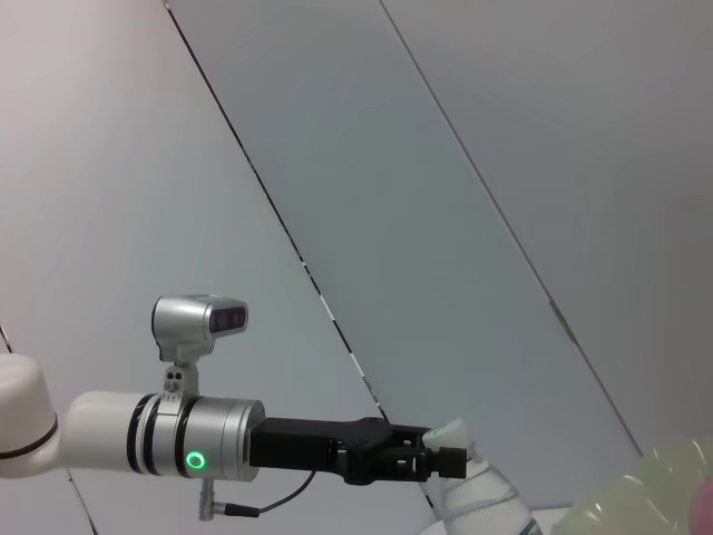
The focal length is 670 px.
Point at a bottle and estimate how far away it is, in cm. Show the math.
Location: (481, 504)
Edges: (442, 510), (500, 472)
Size in pixels = √((500 - 442)² + (510 - 472)²) = 69 px
Physical size ≈ 4.6 cm
Depth = focal length · physical size / size in pixels = 670 · 4.6 / 69 = 44.7 cm
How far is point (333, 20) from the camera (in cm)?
76.1
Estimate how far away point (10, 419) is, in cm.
43.1
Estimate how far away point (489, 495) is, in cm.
43.9
